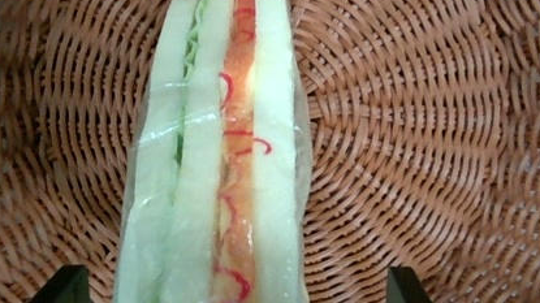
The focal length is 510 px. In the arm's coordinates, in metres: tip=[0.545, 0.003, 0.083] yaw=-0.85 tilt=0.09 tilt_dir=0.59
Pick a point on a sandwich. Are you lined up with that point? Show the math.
Sandwich: pixel (214, 223)
Where the gripper would land: (241, 273)
Gap right in the picture: about -0.006 m
Gap up in the picture: about 0.024 m
Picture right, in the arm's axes = (cos(yaw), sin(yaw)) = (cos(-0.85), sin(-0.85)) = (0.660, -0.751)
Picture up, in the arm's axes = (-sin(yaw), cos(yaw)) = (0.751, 0.660)
Move = gap right * picture right + gap up * picture up = -0.006 * (0.660, -0.751) + 0.024 * (0.751, 0.660) = (0.014, 0.020) m
New position = tip + move = (0.545, 0.003) + (0.014, 0.020) = (0.559, 0.023) m
Length of the move = sqrt(0.014^2 + 0.020^2) = 0.024 m
Lined up (within 0.02 m)? 0.024 >= 0.02, so no
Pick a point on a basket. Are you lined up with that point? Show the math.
Basket: pixel (483, 52)
Where the gripper would land: (241, 273)
Gap right in the picture: about 0.106 m
Gap up in the picture: about 0.073 m
Picture right, in the arm's axes = (cos(yaw), sin(yaw)) = (cos(-0.85), sin(-0.85)) = (0.660, -0.751)
Picture up, in the arm's axes = (-sin(yaw), cos(yaw)) = (0.751, 0.660)
Move = gap right * picture right + gap up * picture up = 0.106 * (0.660, -0.751) + 0.073 * (0.751, 0.660) = (0.125, -0.031) m
New position = tip + move = (0.545, 0.003) + (0.125, -0.031) = (0.670, -0.028) m
Length of the move = sqrt(0.125^2 + (-0.031)^2) = 0.129 m
Lined up (within 0.02 m)? 0.129 >= 0.02, so no
